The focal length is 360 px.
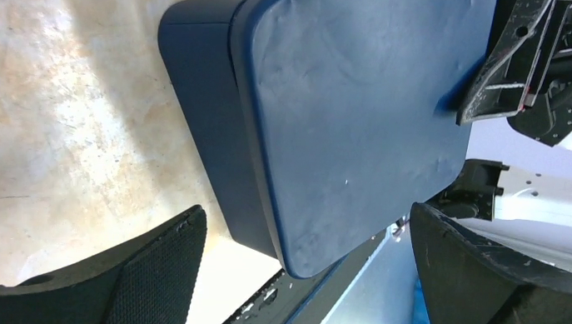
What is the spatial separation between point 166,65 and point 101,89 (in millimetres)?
39

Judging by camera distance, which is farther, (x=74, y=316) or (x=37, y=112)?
(x=37, y=112)

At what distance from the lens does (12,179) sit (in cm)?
15.7

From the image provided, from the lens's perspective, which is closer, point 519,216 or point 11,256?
point 11,256

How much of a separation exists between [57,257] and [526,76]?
12.75 inches

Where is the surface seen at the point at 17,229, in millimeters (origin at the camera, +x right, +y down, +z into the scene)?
(-117, 30, 163)

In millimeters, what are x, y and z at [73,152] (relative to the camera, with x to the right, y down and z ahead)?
(-100, -4, 175)

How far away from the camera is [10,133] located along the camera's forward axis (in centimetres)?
15.4

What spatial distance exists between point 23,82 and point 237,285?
0.209 metres

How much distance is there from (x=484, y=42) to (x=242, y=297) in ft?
0.900

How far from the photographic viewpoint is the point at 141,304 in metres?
0.093

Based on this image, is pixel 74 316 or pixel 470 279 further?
pixel 470 279

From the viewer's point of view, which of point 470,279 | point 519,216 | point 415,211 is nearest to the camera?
point 470,279

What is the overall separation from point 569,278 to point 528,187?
475 millimetres

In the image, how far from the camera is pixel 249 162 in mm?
196

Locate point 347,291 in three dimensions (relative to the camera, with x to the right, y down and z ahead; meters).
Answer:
(0.085, 0.177, 0.488)

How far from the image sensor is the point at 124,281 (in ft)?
0.278

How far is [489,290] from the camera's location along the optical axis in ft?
0.261

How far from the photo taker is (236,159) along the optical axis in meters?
0.205

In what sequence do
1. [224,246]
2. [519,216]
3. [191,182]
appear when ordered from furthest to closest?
[519,216] > [224,246] > [191,182]

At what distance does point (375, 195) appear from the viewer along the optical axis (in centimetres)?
24.3

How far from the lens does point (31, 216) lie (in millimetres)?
166

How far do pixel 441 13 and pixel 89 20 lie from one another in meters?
0.187
